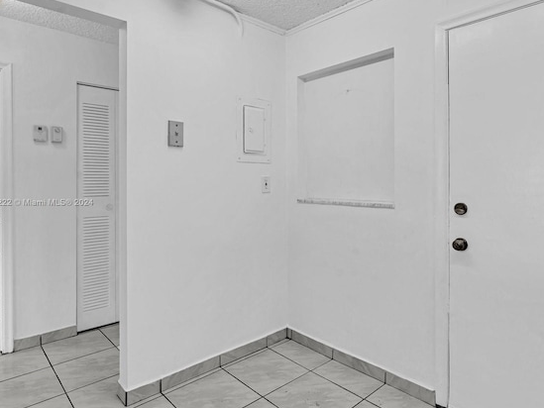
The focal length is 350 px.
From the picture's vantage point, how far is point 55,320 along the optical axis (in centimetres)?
276

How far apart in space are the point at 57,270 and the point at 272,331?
1734mm

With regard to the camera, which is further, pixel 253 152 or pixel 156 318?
pixel 253 152

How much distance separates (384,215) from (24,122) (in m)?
2.62

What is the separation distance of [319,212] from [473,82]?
122cm

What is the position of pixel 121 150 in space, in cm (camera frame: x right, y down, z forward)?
(-82, -30, 193)

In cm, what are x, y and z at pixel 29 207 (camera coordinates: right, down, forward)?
(-179, 3, 263)

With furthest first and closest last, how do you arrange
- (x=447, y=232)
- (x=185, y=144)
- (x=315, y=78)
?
1. (x=315, y=78)
2. (x=185, y=144)
3. (x=447, y=232)

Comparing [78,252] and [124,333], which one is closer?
[124,333]

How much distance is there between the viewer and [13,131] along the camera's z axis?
2.55 m

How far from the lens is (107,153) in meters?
3.00

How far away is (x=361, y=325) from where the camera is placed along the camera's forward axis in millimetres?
2226

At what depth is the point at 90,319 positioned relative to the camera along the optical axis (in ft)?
9.71

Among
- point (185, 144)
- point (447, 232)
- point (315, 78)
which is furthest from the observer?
point (315, 78)

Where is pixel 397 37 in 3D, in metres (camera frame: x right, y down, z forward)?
(0.73, -0.96, 1.97)

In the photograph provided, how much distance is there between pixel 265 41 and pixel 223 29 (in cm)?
37

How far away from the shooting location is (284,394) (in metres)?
1.99

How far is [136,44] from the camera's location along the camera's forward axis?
1902 mm

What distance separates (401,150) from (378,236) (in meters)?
0.54

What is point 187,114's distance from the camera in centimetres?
213

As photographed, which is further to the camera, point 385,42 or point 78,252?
point 78,252

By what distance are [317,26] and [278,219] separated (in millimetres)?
1412

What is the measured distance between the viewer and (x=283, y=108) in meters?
2.68
